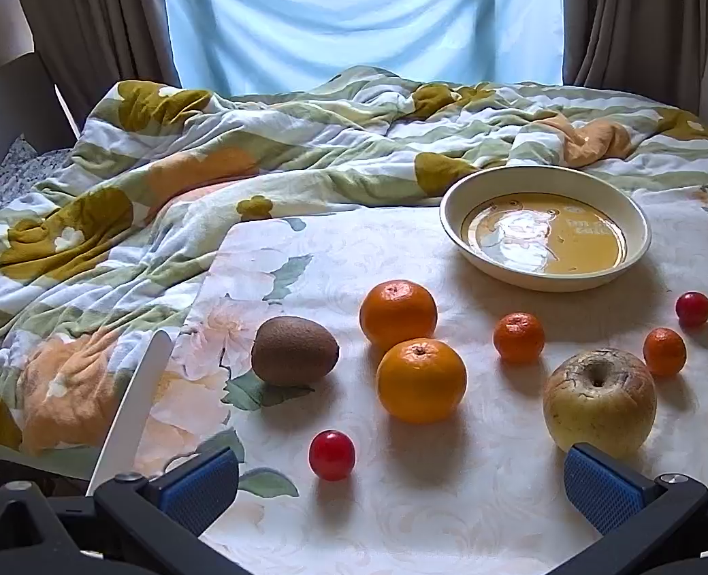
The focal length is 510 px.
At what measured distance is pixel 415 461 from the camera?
0.298 metres

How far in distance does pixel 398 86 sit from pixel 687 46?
890mm

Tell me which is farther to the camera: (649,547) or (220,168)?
(220,168)

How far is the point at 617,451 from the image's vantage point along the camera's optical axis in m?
0.244

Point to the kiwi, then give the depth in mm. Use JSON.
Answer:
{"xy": [294, 350], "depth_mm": 343}

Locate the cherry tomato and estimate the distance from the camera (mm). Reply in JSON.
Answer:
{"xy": [331, 454], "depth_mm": 285}

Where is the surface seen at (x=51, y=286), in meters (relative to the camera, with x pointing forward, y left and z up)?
(0.836, 0.571, 0.014)

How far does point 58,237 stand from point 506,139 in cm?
95.2

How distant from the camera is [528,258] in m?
0.429

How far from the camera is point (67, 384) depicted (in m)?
0.669

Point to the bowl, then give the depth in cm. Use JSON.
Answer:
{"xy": [544, 280], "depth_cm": 36.7}

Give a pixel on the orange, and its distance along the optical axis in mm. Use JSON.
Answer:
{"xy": [420, 380], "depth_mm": 297}

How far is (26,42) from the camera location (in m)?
1.308

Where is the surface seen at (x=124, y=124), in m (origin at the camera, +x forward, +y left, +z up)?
(1.104, 0.560, 0.403)

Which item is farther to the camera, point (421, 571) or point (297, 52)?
point (297, 52)

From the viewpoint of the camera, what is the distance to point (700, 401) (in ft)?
0.954

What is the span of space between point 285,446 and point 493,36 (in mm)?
1550

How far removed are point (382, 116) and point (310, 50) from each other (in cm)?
55.8

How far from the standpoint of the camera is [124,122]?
1.103m

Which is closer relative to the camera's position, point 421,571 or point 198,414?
point 421,571

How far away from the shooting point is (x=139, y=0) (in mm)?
1262

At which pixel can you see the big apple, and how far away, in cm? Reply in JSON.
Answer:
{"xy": [599, 400], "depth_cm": 24.6}
